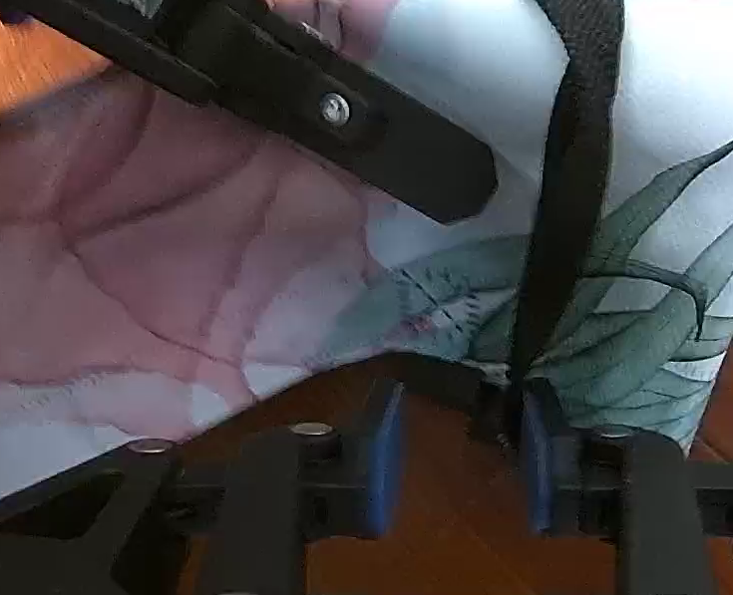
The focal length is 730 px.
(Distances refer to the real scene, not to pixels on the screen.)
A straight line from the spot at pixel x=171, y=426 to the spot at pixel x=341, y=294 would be 0.058 meters long.
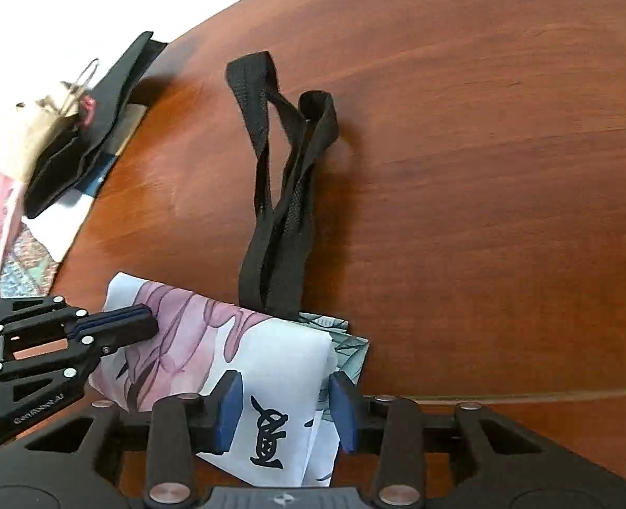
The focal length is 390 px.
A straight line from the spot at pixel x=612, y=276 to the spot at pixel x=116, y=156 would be 0.483 meters long.
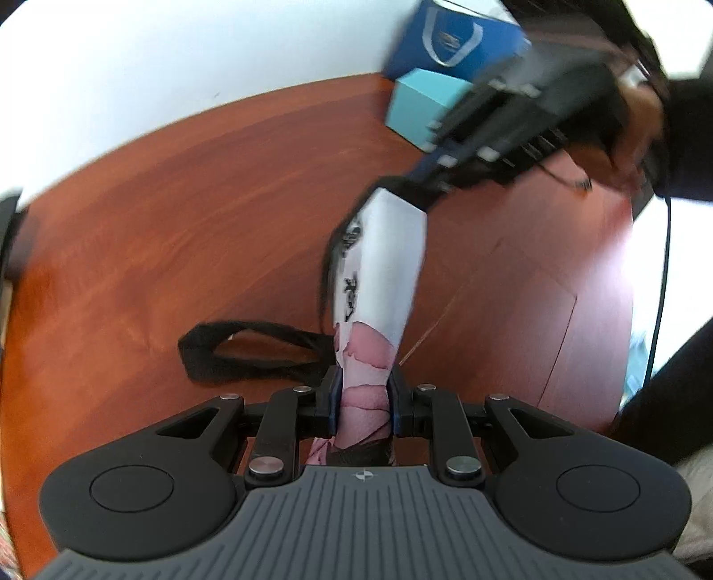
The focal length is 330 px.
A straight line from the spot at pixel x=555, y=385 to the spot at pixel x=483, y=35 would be 0.583 meters long.
